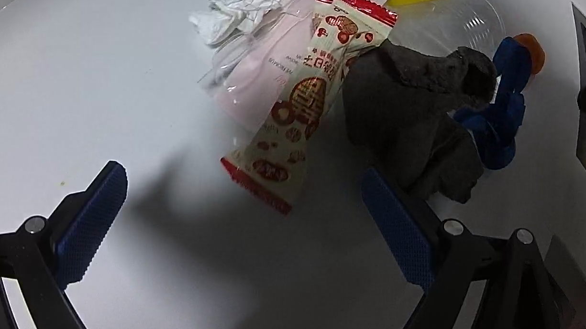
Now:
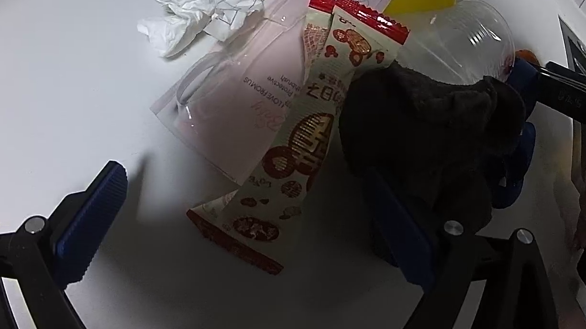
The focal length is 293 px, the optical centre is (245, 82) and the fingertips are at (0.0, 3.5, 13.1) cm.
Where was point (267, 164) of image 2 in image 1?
[274, 115]
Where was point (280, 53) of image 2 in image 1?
[296, 38]
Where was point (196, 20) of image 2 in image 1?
[238, 17]
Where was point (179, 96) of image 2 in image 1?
[218, 75]
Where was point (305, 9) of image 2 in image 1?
[314, 2]
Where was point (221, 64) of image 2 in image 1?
[249, 49]
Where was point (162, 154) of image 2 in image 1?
[205, 118]
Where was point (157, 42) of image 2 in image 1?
[204, 32]
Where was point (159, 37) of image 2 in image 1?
[206, 28]
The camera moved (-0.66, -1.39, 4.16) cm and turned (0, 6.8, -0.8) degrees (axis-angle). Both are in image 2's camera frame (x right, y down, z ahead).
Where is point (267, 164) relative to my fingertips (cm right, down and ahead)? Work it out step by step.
Match in image 1: (274, 115)
Lens distortion: small
With the camera's turn undone = (274, 115) rotated by (0, -6.8, 0.8) degrees = (239, 115)
Parallax in y = 115 - 164 = -49 px
Pixels from centre = 115 - 82 = 33 px
Depth = (focal length * move down - pixels from centre * move ahead) / parallax = (293 * (-1.39) - 33 * 4.16) / (-49) = (-407.27 - 137.28) / (-49) = -544.55 / (-49) = 11.1 cm
Right of the camera = (x - centre x) * depth / focal length = (267 - 245) * 11.1 / 293 = 0.8 cm
Down from the camera = (y - centre y) * depth / focal length = (164 - 82) * 11.1 / 293 = 3.1 cm
From the fingertips = (right, down, depth) - fingertips = (0.8, 3.1, 11.1) - (0.0, 3.5, 13.1) = (0.8, -0.4, -2.0) cm
Between the fingers? yes
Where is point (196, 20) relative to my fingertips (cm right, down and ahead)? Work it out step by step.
Match in image 1: (238, 17)
Lens distortion: small
With the camera's turn undone = (238, 17) rotated by (0, -6.8, 0.8) degrees = (204, 16)
Parallax in x = 204 - 196 = 8 px, too small to triangulate
Estimated depth ~ 16.2 cm
Right of the camera = (x - centre x) * depth / focal length = (196 - 245) * 16.2 / 293 = -2.7 cm
Down from the camera = (y - centre y) * depth / focal length = (20 - 82) * 16.2 / 293 = -3.4 cm
From the fingertips = (right, down, depth) - fingertips = (-2.7, -3.4, 16.2) - (0.0, 3.5, 13.1) = (-2.7, -6.9, 3.1) cm
Between the fingers? no
